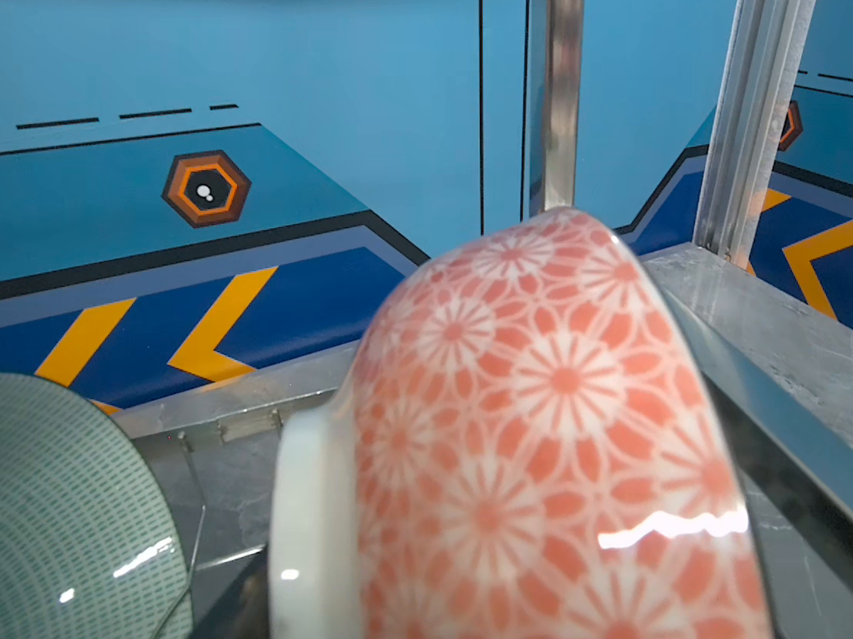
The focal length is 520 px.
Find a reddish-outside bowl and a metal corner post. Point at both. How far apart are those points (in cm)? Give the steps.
Reddish-outside bowl: pixel (525, 444), depth ~ 6.4 cm
Metal corner post: pixel (763, 45), depth ~ 45.1 cm
Offset in the image plane ~ 30.7 cm
Depth offset = 45.1 - 6.4 = 38.7 cm
Distance = sqrt(offset in the image plane**2 + depth offset**2) = sqrt(30.7**2 + 38.7**2) = 49.4 cm
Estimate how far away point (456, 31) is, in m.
0.35
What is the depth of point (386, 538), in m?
0.07
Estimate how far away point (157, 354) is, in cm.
33.7
